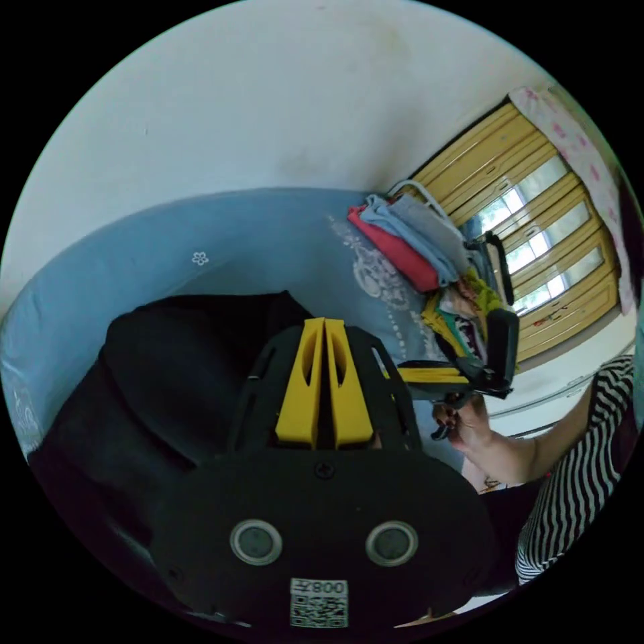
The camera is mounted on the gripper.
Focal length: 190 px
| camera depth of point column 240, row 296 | 30 cm. |
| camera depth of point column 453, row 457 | 48 cm. |
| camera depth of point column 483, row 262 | 73 cm. |
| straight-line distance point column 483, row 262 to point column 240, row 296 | 110 cm. |
